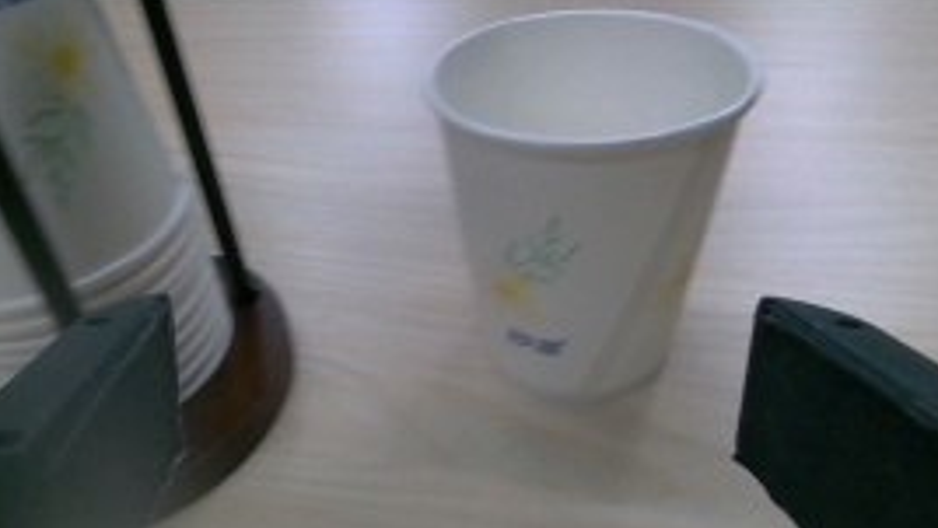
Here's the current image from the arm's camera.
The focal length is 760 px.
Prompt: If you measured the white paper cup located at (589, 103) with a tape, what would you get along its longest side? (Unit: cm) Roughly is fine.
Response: 10 centimeters

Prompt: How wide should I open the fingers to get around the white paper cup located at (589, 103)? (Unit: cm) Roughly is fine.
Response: 6 centimeters

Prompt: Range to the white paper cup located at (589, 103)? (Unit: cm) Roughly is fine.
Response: 20 centimeters

